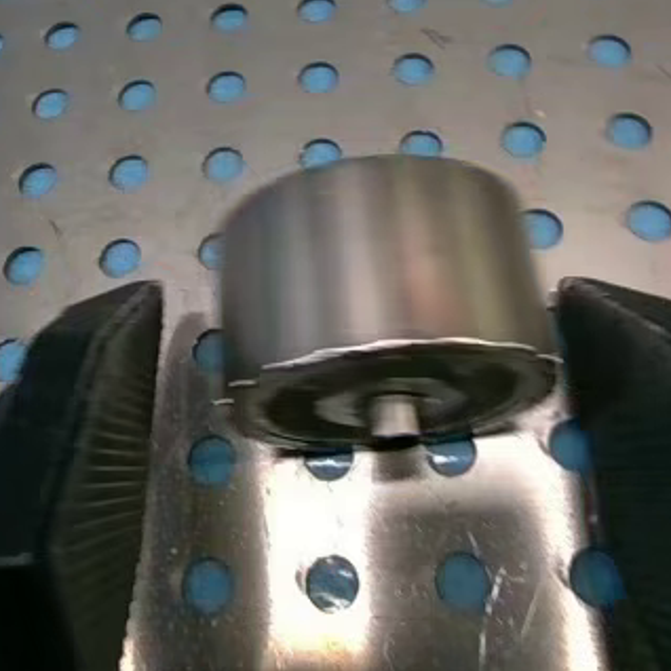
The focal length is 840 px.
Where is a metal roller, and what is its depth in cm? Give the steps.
Position in the image: (380, 296)
Edge pixels: (220, 316), (540, 286)
Apparent size = √((540 - 220)² + (316 - 286)²) = 321 px
Real size ≈ 3.6 cm
Depth = focal length · real size / apparent size = 840 · 3.6 / 321 = 9.4 cm
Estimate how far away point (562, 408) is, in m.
0.107
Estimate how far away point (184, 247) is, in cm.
12.7
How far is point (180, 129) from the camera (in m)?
0.138
